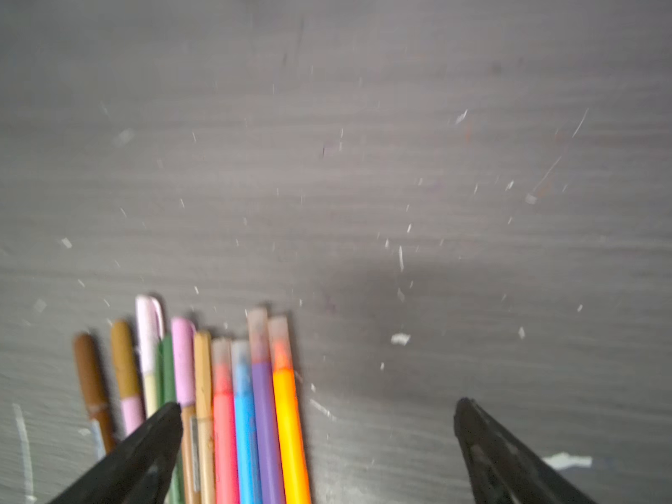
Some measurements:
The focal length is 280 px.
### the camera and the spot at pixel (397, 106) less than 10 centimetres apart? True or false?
False.

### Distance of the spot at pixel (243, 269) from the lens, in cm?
23.5 centimetres.

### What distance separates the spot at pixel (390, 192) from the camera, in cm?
24.1 centimetres.

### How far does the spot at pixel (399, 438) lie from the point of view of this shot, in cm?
18.7 centimetres.

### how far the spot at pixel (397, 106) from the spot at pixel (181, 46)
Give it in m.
0.268 metres.

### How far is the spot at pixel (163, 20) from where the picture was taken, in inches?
13.6 inches.

